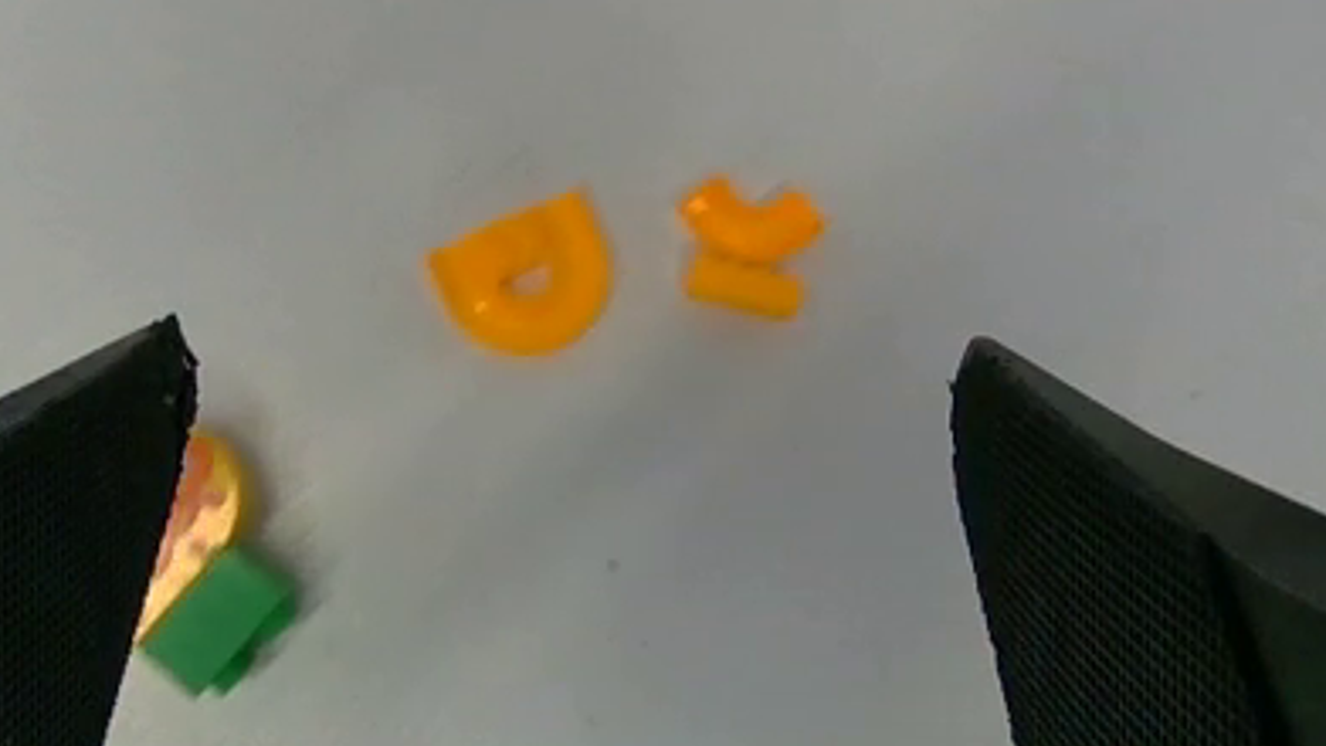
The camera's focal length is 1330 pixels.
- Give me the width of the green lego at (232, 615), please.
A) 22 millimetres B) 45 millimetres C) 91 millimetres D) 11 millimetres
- A
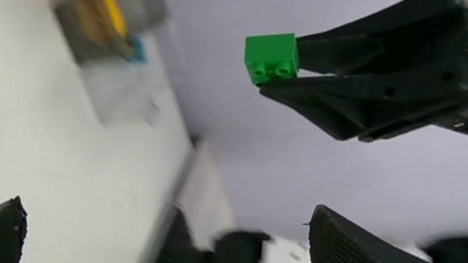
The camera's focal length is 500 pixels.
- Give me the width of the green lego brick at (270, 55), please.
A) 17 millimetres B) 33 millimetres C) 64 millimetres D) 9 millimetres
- B
